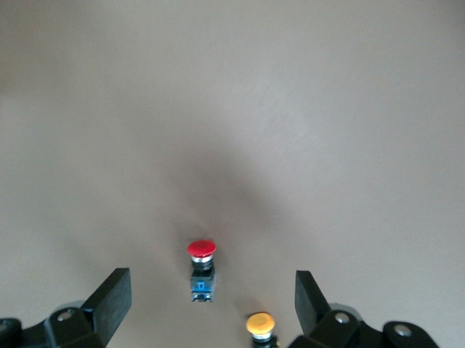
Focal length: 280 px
Q: In this wrist-cam shot, is the orange-capped button at (x=260, y=325) on the left or the right side of the fingers?
A: Right
Q: Along the gripper's pointing direction, how far is the fingertip plane from the orange-capped button at (x=260, y=325)? Round it.
A: 20 cm
Q: In the wrist camera's image, what's the vertical gap between the orange-capped button at (x=260, y=325) and the gripper's pointing direction? Round it.
A: 17 cm down
